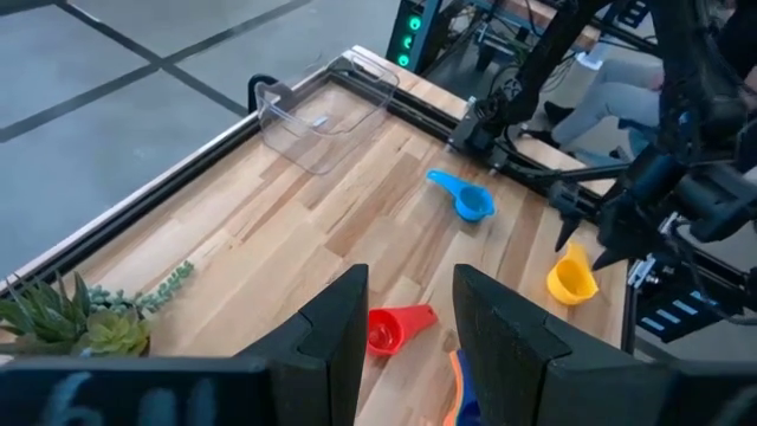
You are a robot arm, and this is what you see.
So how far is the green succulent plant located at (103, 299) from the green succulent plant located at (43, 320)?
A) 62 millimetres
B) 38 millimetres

A

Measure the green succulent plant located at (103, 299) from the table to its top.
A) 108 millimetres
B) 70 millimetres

B

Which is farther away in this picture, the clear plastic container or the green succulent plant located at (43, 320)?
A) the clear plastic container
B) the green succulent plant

A

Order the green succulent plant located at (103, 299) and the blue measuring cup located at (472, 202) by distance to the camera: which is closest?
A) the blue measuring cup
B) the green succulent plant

B

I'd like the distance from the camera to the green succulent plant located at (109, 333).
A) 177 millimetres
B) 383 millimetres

B

